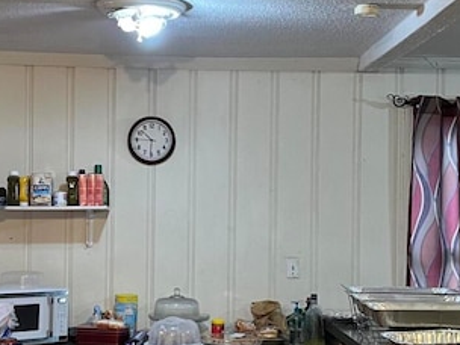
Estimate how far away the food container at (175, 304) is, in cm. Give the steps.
Edges: (150, 314), (207, 317)
True size ≈ 30.7 cm
Size in the image = √((207 − 150)² + (317 − 314)²) = 57 px
Focal length ≈ 830 px
Depth = focal length × true size ÷ size in the image = 830 × 30.7 ÷ 57 = 447.0 cm
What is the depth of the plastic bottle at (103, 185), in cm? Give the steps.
Edges: (99, 163), (104, 207)
True size ≈ 23.4 cm
Size in the image = √((104 − 99)² + (207 − 163)²) = 44 px
Depth = focal length × true size ÷ size in the image = 830 × 23.4 ÷ 44 = 441.4 cm
